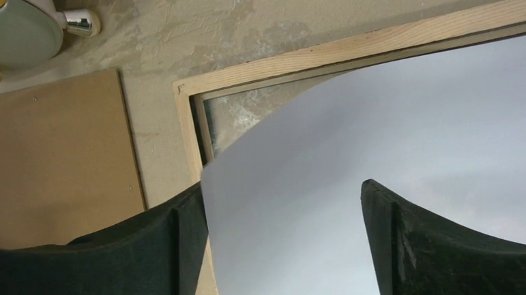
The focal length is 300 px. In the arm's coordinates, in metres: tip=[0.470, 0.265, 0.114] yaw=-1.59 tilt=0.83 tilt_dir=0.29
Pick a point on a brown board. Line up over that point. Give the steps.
Brown board: pixel (69, 191)
Spot straight below the gripper: (325, 160)
Error right in the image: about -0.291 m
Error up in the image: about -0.047 m
Image right, in the arm's axes = (cos(yaw), sin(yaw)) = (cos(-1.59), sin(-1.59)) = (-0.019, -1.000)
Image up, in the arm's axes = (-sin(yaw), cos(yaw)) = (1.000, -0.019)
Move = error right * image right + error up * image up = -0.291 * (-0.019, -1.000) + (-0.047) * (1.000, -0.019) = (-0.041, 0.292) m
Target = tip + move = (0.470, 0.265) + (-0.041, 0.292) = (0.429, 0.557) m
Length of the move = sqrt((-0.041)^2 + 0.292^2) = 0.295 m
Lined up to begin with (within 0.02 m)? 0.295 >= 0.02, so no
